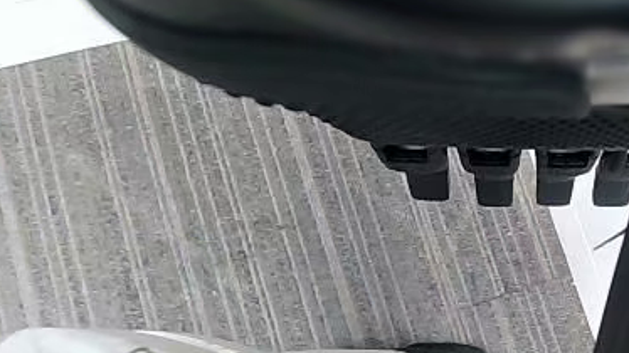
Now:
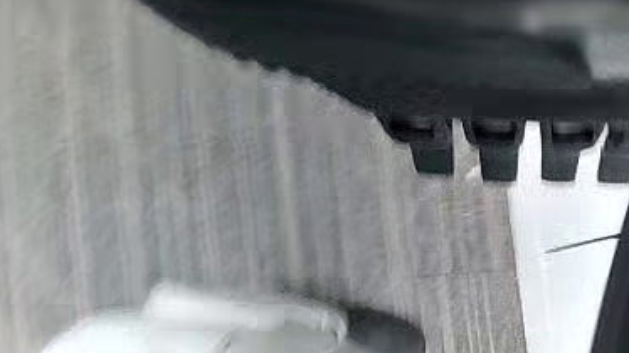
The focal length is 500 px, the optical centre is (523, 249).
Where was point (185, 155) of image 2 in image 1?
[235, 237]
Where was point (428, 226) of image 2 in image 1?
[470, 251]
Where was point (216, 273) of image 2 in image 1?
[281, 338]
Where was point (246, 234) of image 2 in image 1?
[302, 298]
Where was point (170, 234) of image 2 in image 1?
[236, 313]
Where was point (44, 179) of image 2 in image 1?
[119, 287]
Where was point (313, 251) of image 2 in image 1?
[366, 300]
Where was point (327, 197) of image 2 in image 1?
[368, 246]
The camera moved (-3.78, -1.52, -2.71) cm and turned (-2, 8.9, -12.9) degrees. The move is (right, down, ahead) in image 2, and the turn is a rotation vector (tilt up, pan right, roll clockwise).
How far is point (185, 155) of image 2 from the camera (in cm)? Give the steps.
In image 1: (235, 237)
Lens distortion: small
With the camera's turn undone = (235, 237) rotated by (2, -8.9, 12.9) degrees = (133, 136)
Parallax in x = 133 - 185 = -52 px
Pixels from centre = 133 - 523 = -390 px
Depth = (focal length × move right - pixels from centre × move ahead) / parallax = (500 × (-3.78) - (-390) × (-2.71)) / (-52) = (-1890 - 1056.9) / (-52) = -2946.9 / (-52) = 56.7 cm
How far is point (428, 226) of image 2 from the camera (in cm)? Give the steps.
In image 1: (470, 251)
Lens distortion: small
With the camera's turn undone = (470, 251) rotated by (2, -8.9, 12.9) degrees = (393, 212)
Parallax in x = 393 - 428 = -35 px
Pixels from centre = 393 - 523 = -130 px
Depth = (focal length × move right - pixels from centre × move ahead) / parallax = (500 × (-3.78) - (-130) × (-2.71)) / (-35) = (-1890 - 352.3) / (-35) = -2242.3 / (-35) = 64.1 cm
